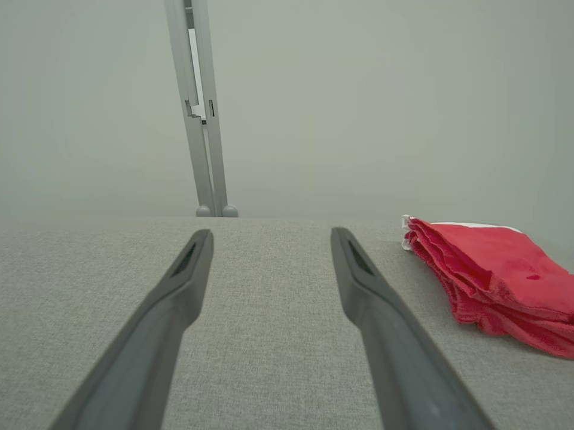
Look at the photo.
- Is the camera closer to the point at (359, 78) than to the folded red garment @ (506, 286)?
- no
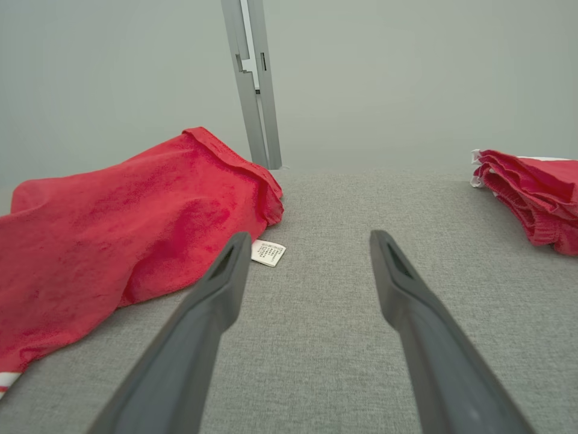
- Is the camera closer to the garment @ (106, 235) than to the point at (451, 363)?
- no
